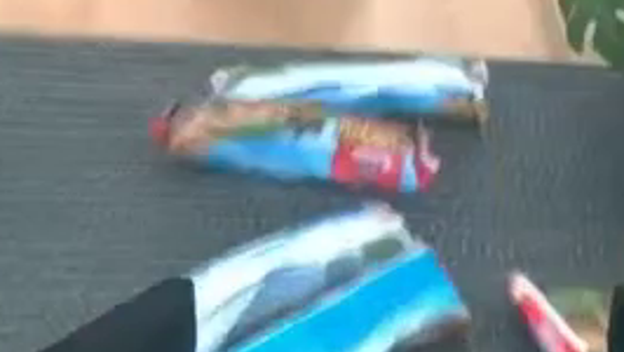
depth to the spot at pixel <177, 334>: 0.095m
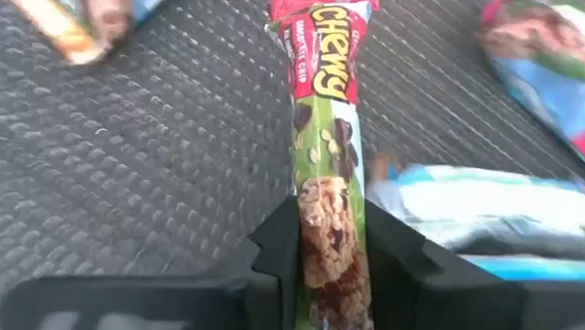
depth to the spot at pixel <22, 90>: 0.111m
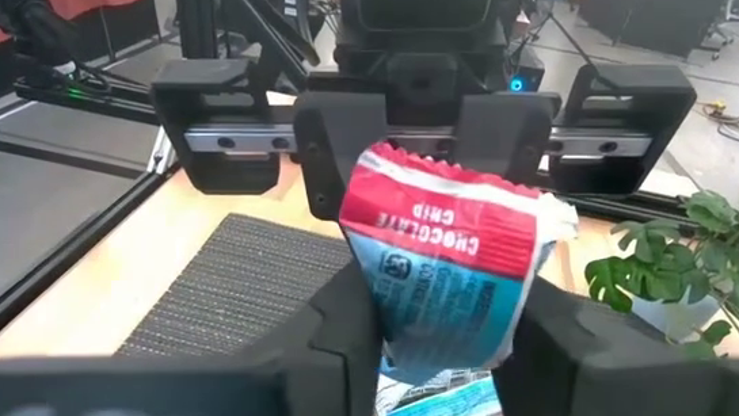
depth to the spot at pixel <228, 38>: 0.561m
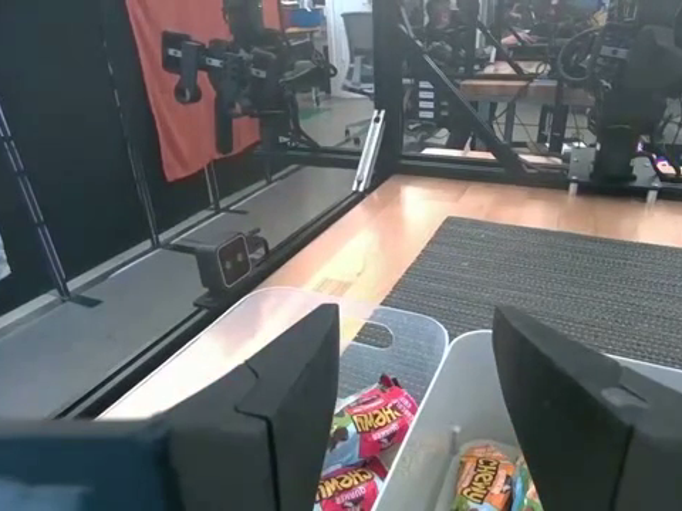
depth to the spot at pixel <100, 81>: 1.997m
